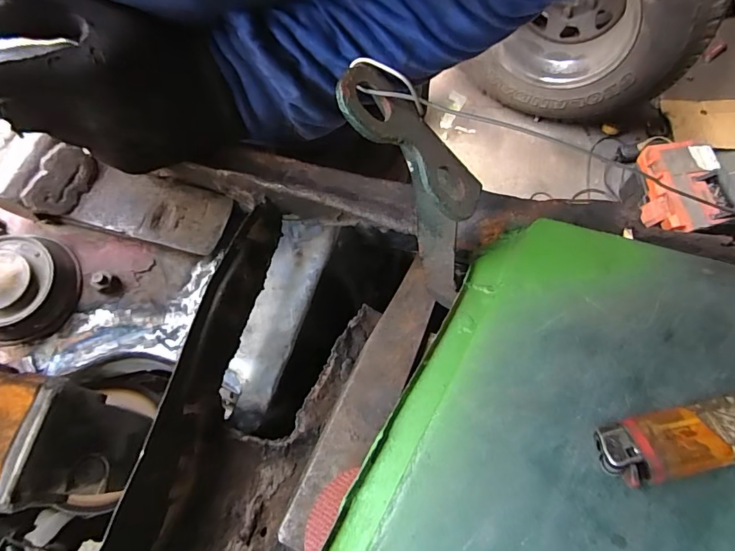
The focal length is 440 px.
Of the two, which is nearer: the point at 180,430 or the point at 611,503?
the point at 611,503

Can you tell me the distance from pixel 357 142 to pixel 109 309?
1.094 feet

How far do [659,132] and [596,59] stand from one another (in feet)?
1.250

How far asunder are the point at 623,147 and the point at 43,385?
160.7cm

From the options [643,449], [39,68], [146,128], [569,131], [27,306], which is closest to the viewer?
[643,449]

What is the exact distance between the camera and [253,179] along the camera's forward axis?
12.24 inches

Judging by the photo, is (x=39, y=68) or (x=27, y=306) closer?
(x=39, y=68)

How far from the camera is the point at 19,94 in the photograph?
24.7 cm

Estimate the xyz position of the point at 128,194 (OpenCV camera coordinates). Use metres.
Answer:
(-0.177, -0.060, 0.340)

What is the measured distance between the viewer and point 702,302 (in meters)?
0.202

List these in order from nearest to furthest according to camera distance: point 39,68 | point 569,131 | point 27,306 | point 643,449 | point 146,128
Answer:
point 643,449
point 39,68
point 146,128
point 27,306
point 569,131

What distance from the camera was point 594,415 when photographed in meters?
0.183

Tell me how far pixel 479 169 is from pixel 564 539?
1405mm

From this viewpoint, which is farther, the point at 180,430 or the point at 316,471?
the point at 316,471

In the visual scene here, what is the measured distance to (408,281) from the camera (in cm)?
37.0

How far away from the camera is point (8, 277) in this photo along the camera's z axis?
30.5 cm

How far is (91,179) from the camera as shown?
1.097 ft

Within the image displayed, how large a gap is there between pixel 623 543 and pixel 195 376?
233 mm

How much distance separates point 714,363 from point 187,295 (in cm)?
32.4

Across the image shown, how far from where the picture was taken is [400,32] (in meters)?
0.287

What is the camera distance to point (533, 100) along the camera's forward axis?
141.6 cm

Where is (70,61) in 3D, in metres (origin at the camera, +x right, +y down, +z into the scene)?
(-0.152, -0.110, 0.237)

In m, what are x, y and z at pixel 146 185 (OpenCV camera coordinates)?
(-0.164, -0.067, 0.341)
